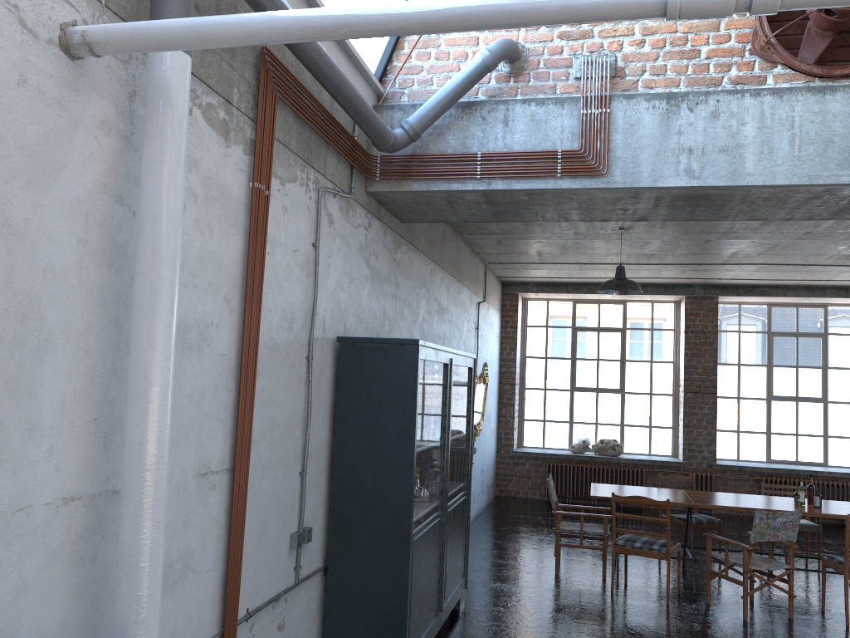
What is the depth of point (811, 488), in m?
7.75
